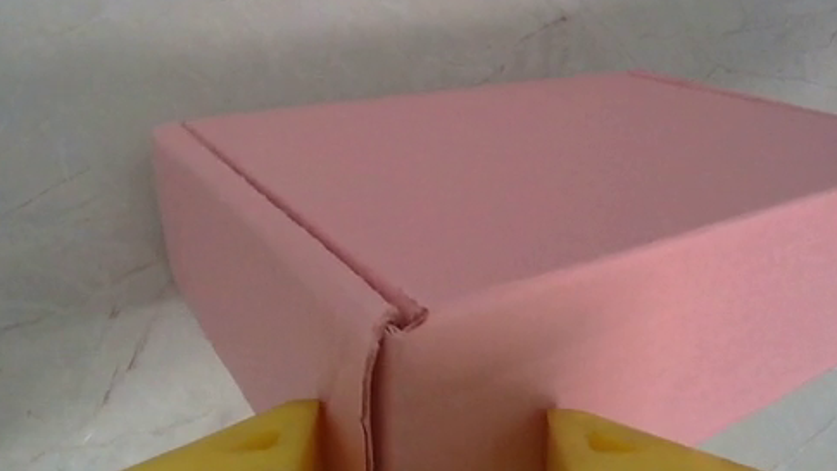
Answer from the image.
Which direction, left or right, aligns the end effector with the pink box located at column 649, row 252?
1) left 2) right
Answer:
2) right
What is the projected distance from the fingertips to the pink box along the approach direction? Report lengths in millimetres.
Answer:
11 mm.
From the gripper's perspective, how far above or below its aim is the pink box?
1) up: 24 mm 2) down: 24 mm
Answer:
1) up: 24 mm
